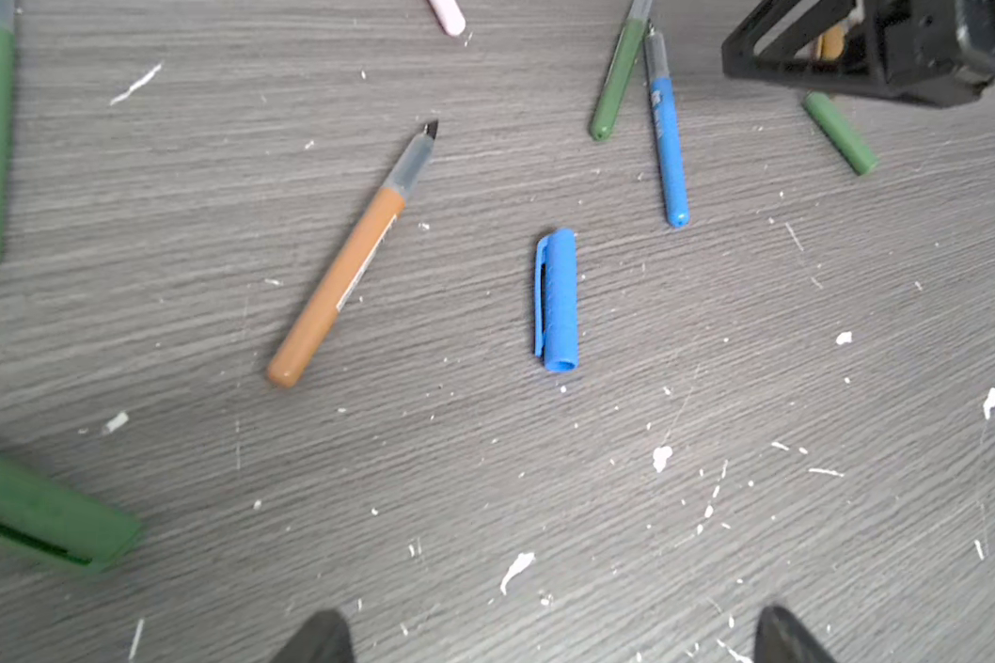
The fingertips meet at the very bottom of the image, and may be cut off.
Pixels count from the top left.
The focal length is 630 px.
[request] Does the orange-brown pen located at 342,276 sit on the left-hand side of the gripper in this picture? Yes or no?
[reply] yes
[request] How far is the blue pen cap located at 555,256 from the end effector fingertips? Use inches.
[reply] 7.2 in
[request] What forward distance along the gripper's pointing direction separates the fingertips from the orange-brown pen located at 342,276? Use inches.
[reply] 5.6 in
